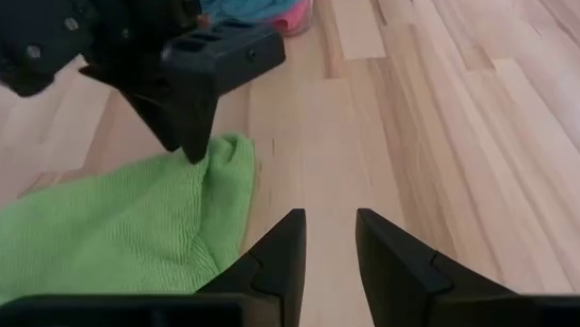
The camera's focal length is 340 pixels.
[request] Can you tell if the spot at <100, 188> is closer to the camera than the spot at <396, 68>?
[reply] Yep
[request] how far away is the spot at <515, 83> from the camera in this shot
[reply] 11.9 inches
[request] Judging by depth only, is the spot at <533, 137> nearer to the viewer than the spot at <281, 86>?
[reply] Yep
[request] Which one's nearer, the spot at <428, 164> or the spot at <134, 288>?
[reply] The spot at <134, 288>
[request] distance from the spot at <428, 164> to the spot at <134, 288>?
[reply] 8.6 inches
